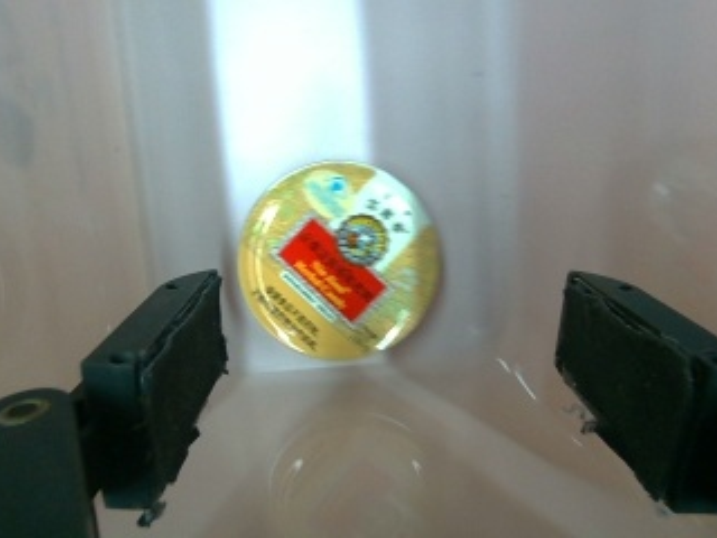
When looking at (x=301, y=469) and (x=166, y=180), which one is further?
(x=301, y=469)

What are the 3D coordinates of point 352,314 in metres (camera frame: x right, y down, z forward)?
(-0.002, 0.016, 0.170)

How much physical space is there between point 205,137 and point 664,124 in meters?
0.180

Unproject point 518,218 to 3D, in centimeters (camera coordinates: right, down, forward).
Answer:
(6.4, -2.0, 19.7)

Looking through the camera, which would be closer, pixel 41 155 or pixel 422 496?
pixel 41 155

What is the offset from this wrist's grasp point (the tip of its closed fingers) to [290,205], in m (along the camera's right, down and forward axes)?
(-0.029, -0.030, 0.050)

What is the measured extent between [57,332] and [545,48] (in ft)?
0.727

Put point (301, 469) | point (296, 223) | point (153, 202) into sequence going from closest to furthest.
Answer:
point (296, 223) → point (153, 202) → point (301, 469)

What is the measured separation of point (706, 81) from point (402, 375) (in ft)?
0.551

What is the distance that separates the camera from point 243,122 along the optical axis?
0.182 metres

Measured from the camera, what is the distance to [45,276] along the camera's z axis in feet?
0.612

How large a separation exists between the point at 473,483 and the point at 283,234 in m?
0.140

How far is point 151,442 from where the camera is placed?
0.213 ft

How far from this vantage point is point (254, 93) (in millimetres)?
181

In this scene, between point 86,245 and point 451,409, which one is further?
point 451,409

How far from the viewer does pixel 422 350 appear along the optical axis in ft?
0.665

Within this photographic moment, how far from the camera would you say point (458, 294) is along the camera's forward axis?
0.200 metres

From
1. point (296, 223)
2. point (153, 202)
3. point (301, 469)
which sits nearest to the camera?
point (296, 223)

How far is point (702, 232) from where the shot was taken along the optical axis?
20.3 cm

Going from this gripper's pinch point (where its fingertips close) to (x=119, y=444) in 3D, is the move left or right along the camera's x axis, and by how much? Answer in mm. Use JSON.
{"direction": "left", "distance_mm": 38}

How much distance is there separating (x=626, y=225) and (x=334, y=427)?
146mm

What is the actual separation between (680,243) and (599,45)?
8.7cm

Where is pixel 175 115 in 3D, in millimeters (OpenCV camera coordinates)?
(-69, -58, 180)

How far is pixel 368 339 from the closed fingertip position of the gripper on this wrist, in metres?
0.062

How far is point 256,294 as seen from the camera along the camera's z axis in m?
0.167

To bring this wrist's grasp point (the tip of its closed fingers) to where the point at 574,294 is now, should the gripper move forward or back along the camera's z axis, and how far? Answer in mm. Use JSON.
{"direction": "back", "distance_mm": 24}

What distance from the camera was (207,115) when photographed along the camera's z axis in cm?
18.1
